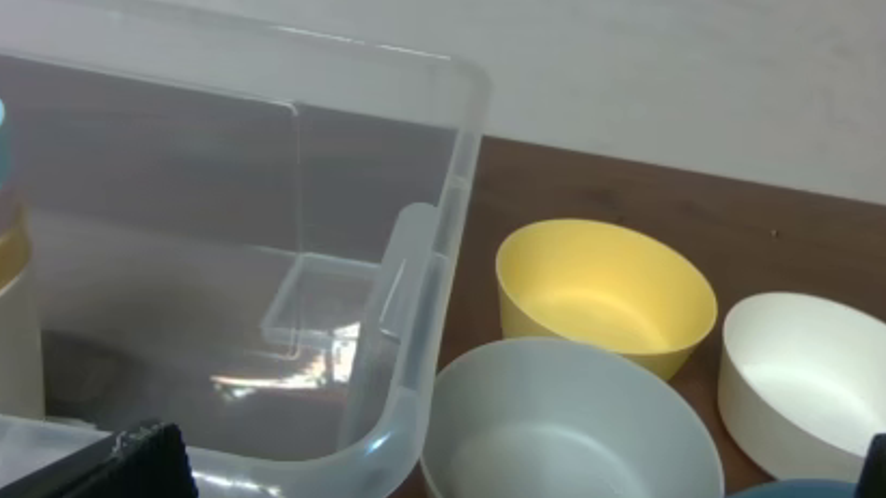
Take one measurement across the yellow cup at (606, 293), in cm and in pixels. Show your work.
Physical size ~ 11.8 cm
Opposite edges: (499, 265), (714, 321)
Size in pixels = sqrt((714 - 499)**2 + (321 - 265)**2) = 222 px
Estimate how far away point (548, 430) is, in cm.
32.1
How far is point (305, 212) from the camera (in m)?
0.378
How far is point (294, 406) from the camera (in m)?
0.309
